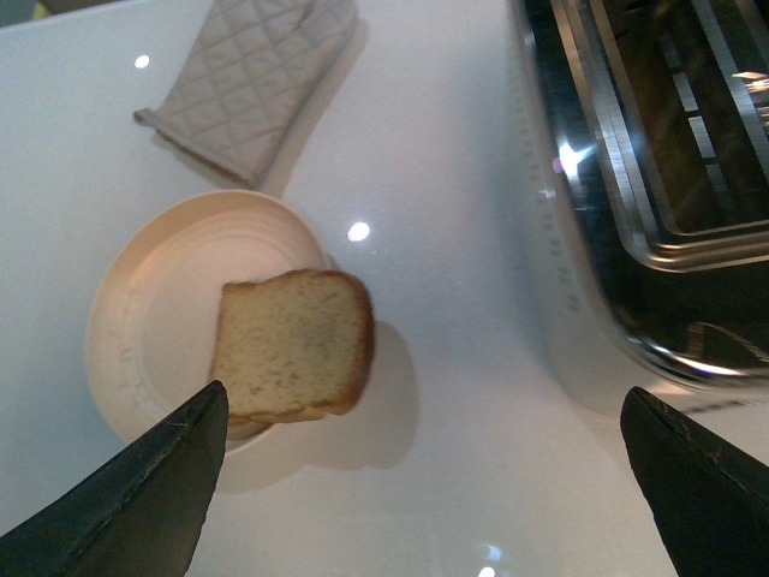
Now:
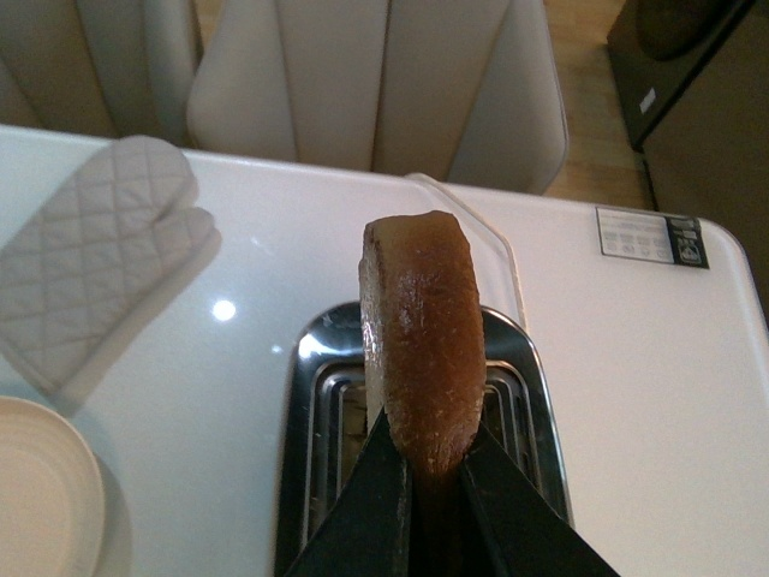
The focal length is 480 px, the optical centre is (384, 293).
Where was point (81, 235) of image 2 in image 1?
[238, 50]
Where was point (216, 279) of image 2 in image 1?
[374, 62]
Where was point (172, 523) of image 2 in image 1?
[393, 278]
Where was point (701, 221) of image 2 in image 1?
out of view
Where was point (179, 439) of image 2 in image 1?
[379, 207]
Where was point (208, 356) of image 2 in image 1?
[386, 130]
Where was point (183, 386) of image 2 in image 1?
[369, 162]
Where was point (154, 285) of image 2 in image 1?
[317, 76]
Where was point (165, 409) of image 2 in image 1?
[357, 185]
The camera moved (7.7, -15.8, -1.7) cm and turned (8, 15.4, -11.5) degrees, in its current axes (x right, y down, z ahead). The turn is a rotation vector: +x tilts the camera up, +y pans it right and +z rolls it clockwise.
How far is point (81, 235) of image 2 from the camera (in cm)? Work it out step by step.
In image 1: (238, 50)
Lens distortion: small
With the camera's turn undone = (238, 50) rotated by (-8, -15.4, 11.5) degrees = (147, 70)
Disparity in y = 70 - 235 = -165 px
Pixels from centre = 70 - 293 = -223 px
Depth = (focal length * move down - pixels from centre * move ahead) / disparity = (480 * (-15.8) - (-223) * (-1.7)) / (-165) = (-7584 - 379.1) / (-165) = -7963.1 / (-165) = 48.3 cm
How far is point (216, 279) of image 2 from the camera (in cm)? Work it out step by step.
In image 1: (374, 62)
Lens distortion: small
With the camera's turn undone = (374, 62) rotated by (-8, -15.4, 11.5) degrees = (286, 124)
Disparity in y = 124 - 279 = -155 px
Pixels from centre = 124 - 293 = -169 px
Depth = (focal length * move down - pixels from centre * move ahead) / disparity = (480 * (-15.8) - (-169) * (-1.7)) / (-155) = (-7584 - 287.3) / (-155) = -7871.3 / (-155) = 50.8 cm
